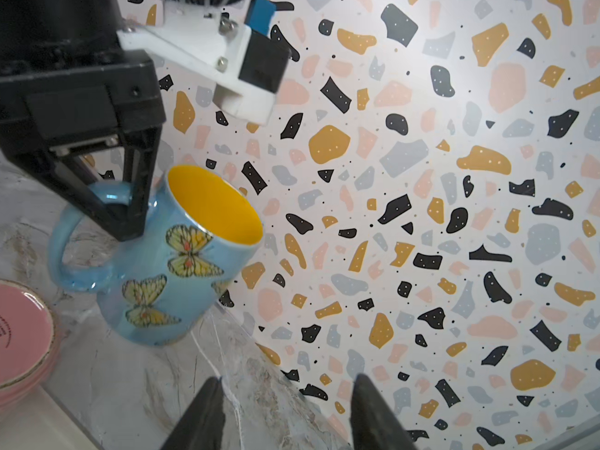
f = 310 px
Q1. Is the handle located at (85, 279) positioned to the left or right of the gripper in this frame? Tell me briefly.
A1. Left, I think.

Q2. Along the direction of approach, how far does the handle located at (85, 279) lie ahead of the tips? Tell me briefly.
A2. 107 mm along the approach axis.

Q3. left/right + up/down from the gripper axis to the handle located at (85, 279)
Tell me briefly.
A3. You'd move 134 mm to the left and 42 mm down.

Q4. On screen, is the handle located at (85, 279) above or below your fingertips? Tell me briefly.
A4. In the photo, the handle located at (85, 279) is above the fingertips.

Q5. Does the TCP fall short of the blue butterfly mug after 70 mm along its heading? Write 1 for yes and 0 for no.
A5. 1

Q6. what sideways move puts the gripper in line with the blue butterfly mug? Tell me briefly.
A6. Should be 76 mm to the left.

